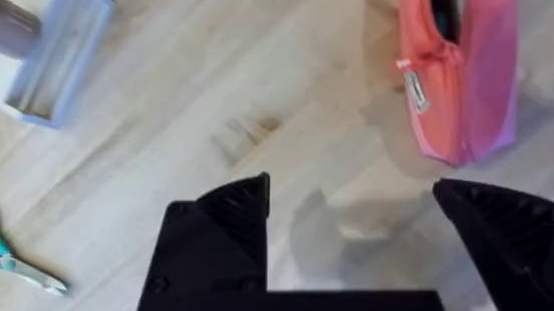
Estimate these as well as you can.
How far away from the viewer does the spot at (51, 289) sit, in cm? around 42.1 centimeters
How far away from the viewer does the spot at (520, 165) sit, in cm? around 32.4 centimeters
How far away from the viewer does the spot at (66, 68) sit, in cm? around 46.4 centimeters
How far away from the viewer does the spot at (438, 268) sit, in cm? around 32.4 centimeters
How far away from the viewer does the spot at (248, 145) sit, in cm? around 39.5 centimeters
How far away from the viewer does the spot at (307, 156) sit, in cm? around 37.5 centimeters
